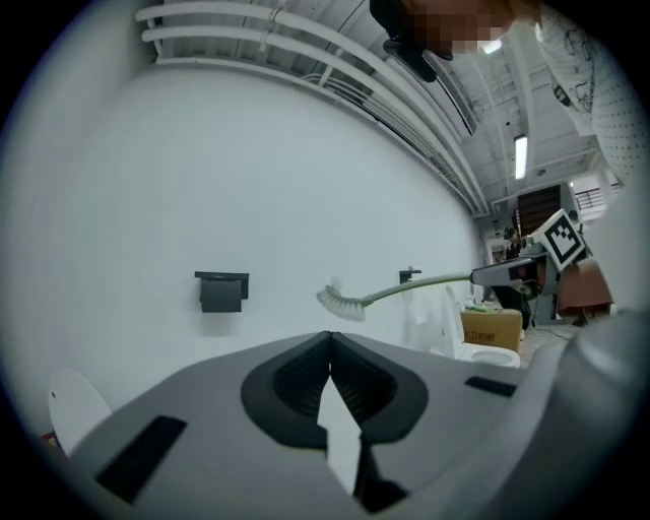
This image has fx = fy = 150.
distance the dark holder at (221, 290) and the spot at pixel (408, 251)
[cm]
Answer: 123.2 cm
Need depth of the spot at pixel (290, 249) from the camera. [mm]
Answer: 666 mm
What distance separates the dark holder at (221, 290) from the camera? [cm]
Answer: 43.1 cm
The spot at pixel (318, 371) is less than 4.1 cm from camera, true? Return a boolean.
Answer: false
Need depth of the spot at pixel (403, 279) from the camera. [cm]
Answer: 101.4 cm
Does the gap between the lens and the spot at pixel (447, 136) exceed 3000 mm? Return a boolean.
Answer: false
